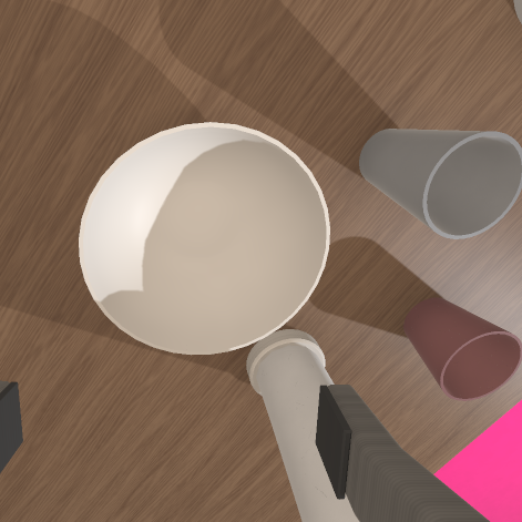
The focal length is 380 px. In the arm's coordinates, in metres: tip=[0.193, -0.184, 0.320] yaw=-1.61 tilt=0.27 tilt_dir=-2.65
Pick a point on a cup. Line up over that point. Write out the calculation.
Cup: pixel (457, 184)
Going straight down, the gripper lands at: (160, 182)
Gap right in the picture ≈ 0.242 m
Gap up in the picture ≈ 0.009 m
Picture right, in the arm's axes = (cos(yaw), sin(yaw)) = (cos(-1.61), sin(-1.61)) = (-0.039, -0.999)
Picture up, in the arm's axes = (-sin(yaw), cos(yaw)) = (0.999, -0.039)
Move = gap right × picture right + gap up × picture up = 0.242 × (-0.039, -0.999) + 0.009 × (0.999, -0.039) = (0.000, -0.242) m
New position = tip + move = (0.193, -0.184) + (0.000, -0.242) = (0.193, -0.426) m
Distance to move = √(0.000² + (-0.242)²) = 0.242 m
Lined up already (within 0.02 m)? 0.242 ≥ 0.02, so no
